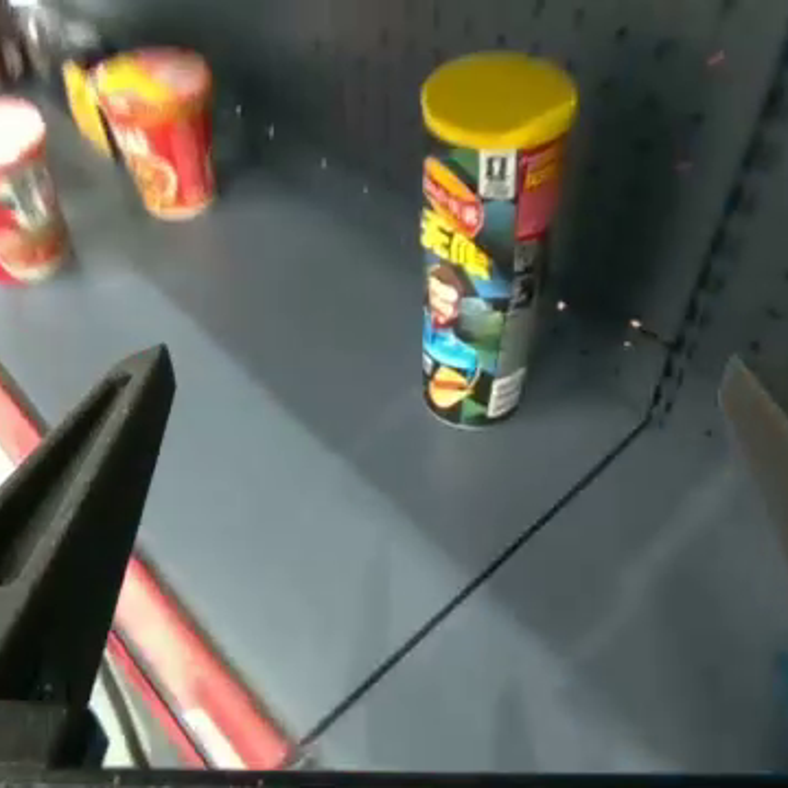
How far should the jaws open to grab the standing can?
0.067 meters
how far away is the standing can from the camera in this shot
0.363 meters
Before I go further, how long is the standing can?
0.215 meters
